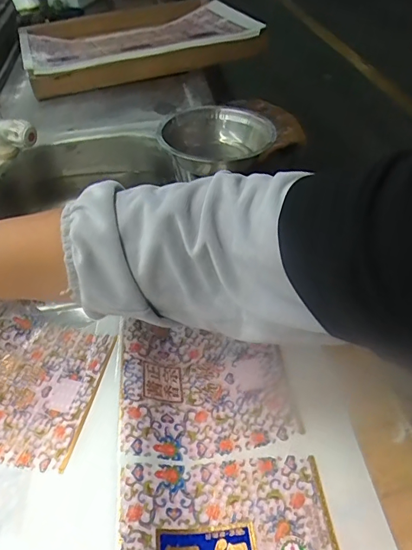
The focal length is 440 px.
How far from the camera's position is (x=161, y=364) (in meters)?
0.39

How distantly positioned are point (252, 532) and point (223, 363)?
0.445 ft

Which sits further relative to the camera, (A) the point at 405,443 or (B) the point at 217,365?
(B) the point at 217,365

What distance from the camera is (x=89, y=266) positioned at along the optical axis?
28.9cm

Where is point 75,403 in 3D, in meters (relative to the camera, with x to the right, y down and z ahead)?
(-0.111, 0.109, 0.370)

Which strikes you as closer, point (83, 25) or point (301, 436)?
point (301, 436)

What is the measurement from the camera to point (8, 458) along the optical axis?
34.2 cm

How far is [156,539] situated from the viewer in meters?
0.28

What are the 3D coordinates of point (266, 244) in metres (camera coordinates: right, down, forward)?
(0.034, -0.017, 0.246)

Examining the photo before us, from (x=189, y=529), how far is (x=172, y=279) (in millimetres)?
171

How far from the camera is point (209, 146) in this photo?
68.0 cm

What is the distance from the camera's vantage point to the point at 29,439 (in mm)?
352

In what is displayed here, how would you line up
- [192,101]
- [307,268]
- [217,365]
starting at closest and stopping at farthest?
[307,268]
[217,365]
[192,101]

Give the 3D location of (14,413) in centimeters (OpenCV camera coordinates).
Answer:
(-16.2, 11.7, 36.9)

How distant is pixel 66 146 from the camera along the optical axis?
2.480ft

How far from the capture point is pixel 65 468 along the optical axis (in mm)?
331

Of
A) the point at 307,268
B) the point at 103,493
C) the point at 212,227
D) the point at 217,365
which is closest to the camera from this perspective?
the point at 307,268

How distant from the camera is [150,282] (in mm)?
298

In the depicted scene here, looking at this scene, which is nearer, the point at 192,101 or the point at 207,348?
the point at 207,348

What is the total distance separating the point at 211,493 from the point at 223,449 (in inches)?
1.28

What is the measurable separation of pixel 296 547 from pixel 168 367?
169mm

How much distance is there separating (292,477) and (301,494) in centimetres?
1.3

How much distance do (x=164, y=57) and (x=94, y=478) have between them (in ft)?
3.08
